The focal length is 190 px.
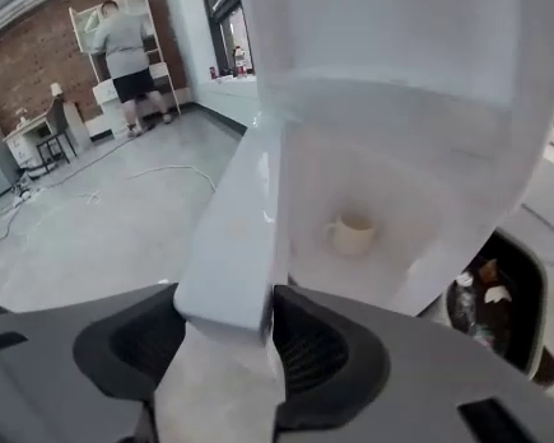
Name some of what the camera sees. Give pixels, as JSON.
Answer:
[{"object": "white mug", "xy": [347, 234]}]

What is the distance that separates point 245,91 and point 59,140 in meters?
2.66

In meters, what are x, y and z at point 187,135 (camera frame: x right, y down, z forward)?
(-0.763, -0.757, 1.458)

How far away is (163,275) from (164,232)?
0.651ft

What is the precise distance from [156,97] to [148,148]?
0.95 m

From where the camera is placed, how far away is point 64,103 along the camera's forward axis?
1.38 metres

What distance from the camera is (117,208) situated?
0.77m

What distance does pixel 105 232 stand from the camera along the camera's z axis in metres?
0.65

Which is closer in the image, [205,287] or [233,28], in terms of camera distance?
[205,287]

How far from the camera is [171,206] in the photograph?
767 mm

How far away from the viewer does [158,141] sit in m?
1.44

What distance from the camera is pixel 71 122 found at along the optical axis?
58.60 inches

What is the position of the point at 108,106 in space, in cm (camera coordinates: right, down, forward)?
(-201.1, -141.0, 152.4)

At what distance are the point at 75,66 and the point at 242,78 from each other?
2823mm

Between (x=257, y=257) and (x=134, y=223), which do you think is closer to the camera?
(x=257, y=257)

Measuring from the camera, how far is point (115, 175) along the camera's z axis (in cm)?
104.2

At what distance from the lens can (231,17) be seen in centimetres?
117.1

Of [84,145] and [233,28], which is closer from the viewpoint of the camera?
[233,28]
